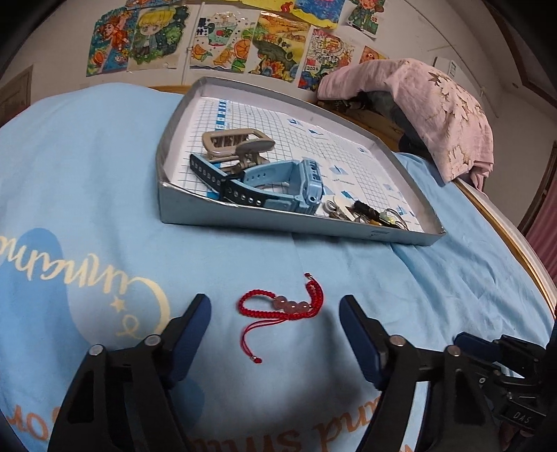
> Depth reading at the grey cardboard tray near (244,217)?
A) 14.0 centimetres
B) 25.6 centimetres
A
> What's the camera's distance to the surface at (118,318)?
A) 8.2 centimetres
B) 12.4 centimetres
A
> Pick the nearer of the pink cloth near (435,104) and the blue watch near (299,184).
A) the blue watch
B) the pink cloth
A
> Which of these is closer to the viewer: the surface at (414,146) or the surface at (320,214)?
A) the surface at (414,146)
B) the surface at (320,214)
B
